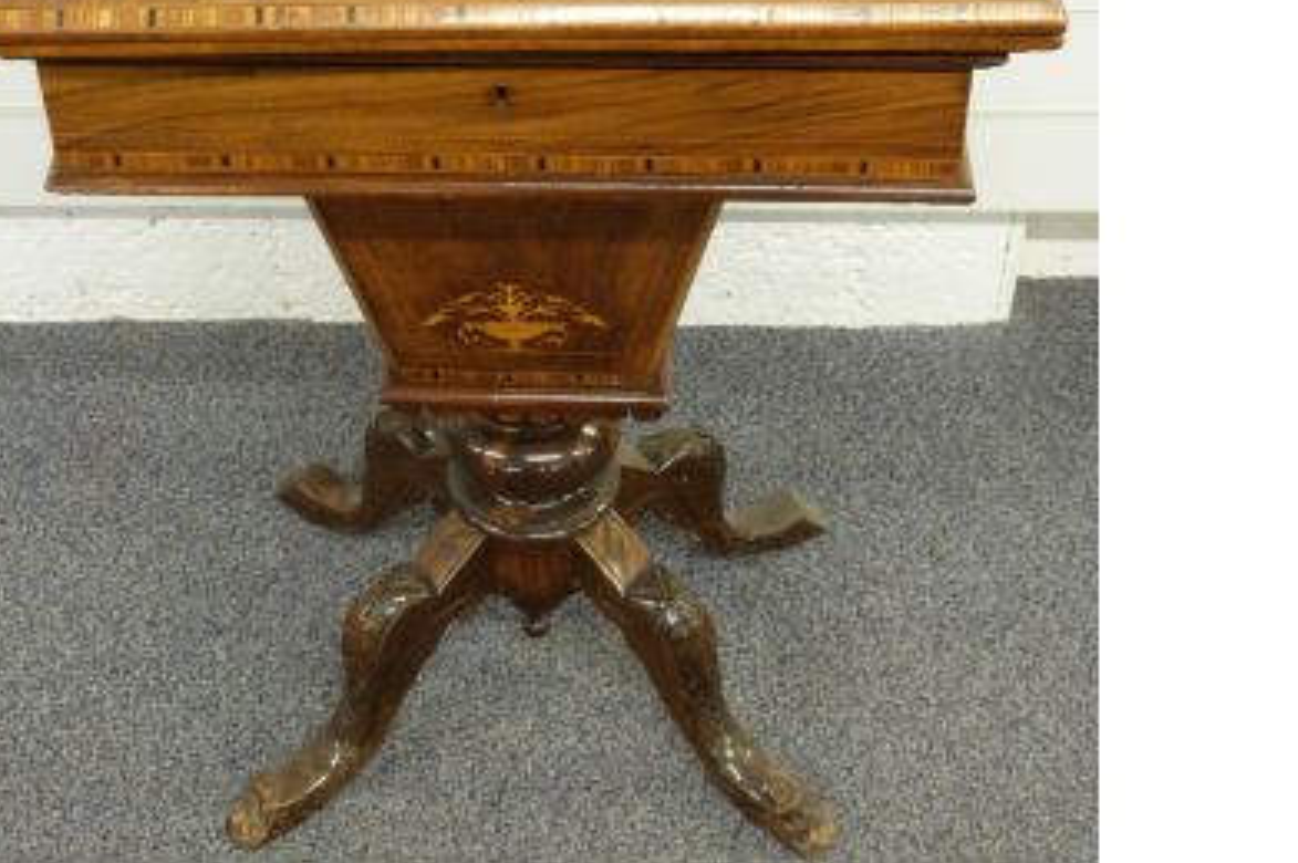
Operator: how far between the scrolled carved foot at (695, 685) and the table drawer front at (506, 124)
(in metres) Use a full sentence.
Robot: Between the scrolled carved foot at (695, 685) and the table drawer front at (506, 124), the distance is 0.57 metres.
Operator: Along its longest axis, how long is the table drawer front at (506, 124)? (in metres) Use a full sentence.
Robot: Physically, the table drawer front at (506, 124) is about 0.51 metres in length.
